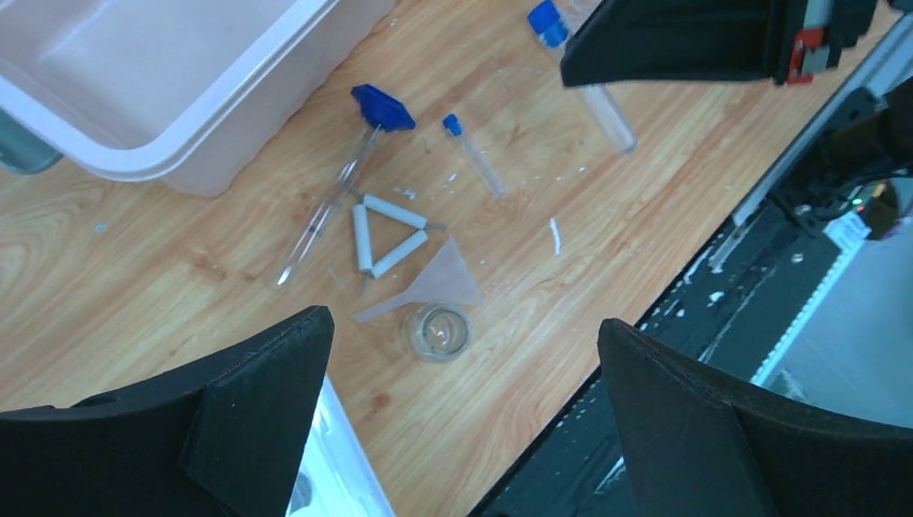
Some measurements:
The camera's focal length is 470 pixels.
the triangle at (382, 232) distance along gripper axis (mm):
186
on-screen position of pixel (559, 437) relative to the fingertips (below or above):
below
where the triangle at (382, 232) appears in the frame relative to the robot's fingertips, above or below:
above
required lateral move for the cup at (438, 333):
left
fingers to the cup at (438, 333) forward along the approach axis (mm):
114
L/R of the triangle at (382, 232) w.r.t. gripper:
left
